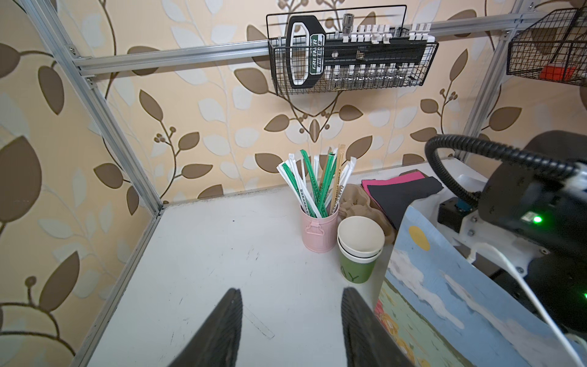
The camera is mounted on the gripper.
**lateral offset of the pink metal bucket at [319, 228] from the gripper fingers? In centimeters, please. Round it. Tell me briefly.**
Roughly 6 centimetres to the right.

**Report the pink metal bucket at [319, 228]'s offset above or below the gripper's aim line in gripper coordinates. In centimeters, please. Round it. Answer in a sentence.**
Go 21 centimetres down.

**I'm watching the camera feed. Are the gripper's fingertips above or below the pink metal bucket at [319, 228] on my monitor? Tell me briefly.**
In the shot, the gripper's fingertips are below the pink metal bucket at [319, 228].

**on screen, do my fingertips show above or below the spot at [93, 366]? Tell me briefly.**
In the 2D image, the fingertips are above the spot at [93, 366].

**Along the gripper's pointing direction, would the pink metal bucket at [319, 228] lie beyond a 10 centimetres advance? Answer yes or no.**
yes

